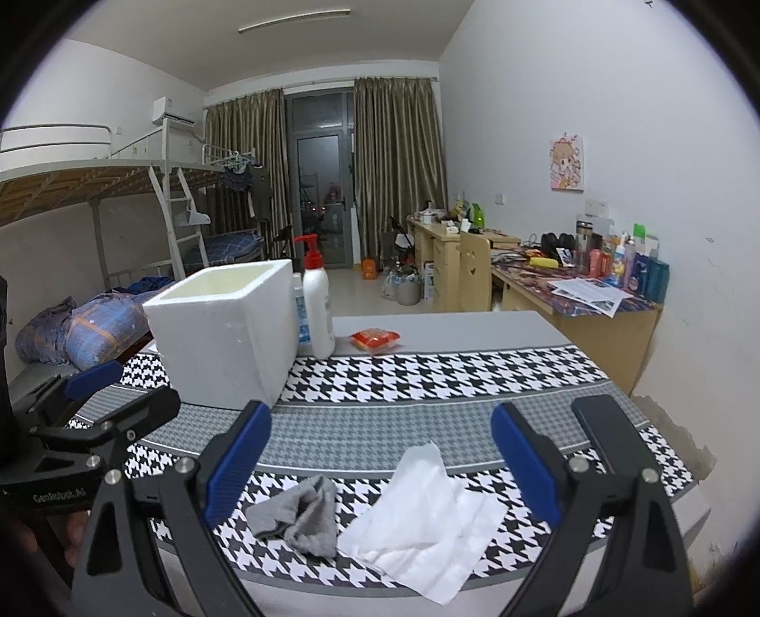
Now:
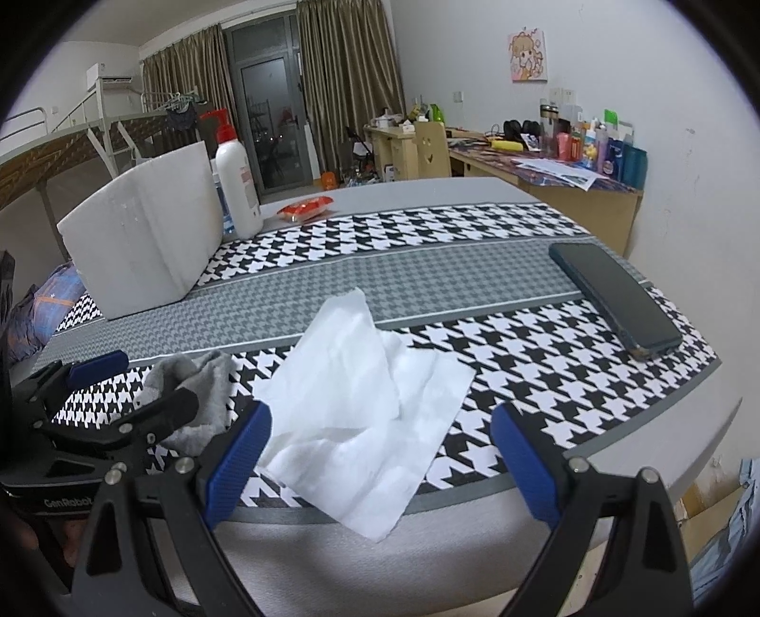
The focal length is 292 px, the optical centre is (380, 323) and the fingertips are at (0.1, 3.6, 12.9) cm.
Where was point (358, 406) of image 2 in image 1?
[435, 528]
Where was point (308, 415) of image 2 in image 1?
[403, 534]
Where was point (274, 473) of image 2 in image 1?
[380, 568]
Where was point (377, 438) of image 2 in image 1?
[447, 547]
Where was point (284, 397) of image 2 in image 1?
[387, 521]
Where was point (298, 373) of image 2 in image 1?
[396, 507]
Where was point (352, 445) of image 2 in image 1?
[430, 551]
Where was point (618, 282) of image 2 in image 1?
[620, 432]
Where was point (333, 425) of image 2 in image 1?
[419, 540]
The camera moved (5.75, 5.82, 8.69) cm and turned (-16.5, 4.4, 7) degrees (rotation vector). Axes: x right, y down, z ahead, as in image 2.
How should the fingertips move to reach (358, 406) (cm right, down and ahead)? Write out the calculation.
Match in image 1: (435, 528)
Lens distortion: too large to triangulate
Estimated depth ≈ 15.0 cm
Right of the camera ≈ -1.2 cm
Down from the camera ≈ 4.4 cm
From the fingertips = (right, down, depth) − fingertips = (-1.2, 4.4, 15.0) − (0.1, 3.6, 12.9) = (-1.3, 0.8, 2.1) cm
Between the fingers? no
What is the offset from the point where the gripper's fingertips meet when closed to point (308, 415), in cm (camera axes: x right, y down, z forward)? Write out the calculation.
Match in image 1: (403, 534)
Lens distortion: too large to triangulate
Estimated depth ≈ 13.8 cm
Right of the camera ≈ -3.6 cm
Down from the camera ≈ 4.6 cm
From the fingertips = (right, down, depth) − fingertips = (-3.6, 4.6, 13.8) − (0.1, 3.6, 12.9) = (-3.7, 1.0, 0.9) cm
Between the fingers? maybe
